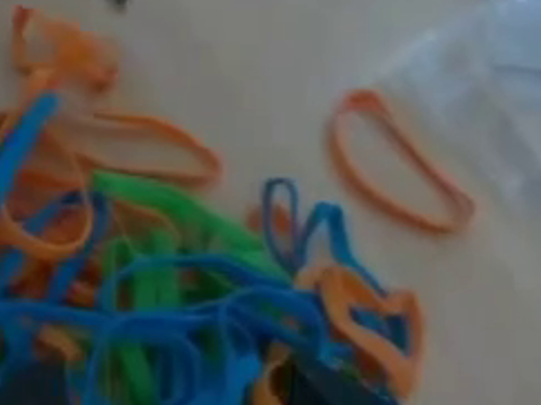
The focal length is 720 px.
quick check: the spot at (105, 201) or the spot at (475, 312) closer to cam?
Going with the spot at (105, 201).
The spot at (355, 70) or the spot at (250, 312), which one's closer?
Closer: the spot at (250, 312)
Could you estimate how far the spot at (332, 250) is from the camera?
Somewhere near 28.0 centimetres.
I need to know which of the spot at (254, 174) and the spot at (495, 87) is farther from the camera.
I think the spot at (495, 87).
Tell me how far it is between the spot at (475, 312) and the spot at (355, 70).
It's about 11.9 centimetres.
Distance of the spot at (254, 174) relative to the spot at (250, 312)?
8.8 centimetres
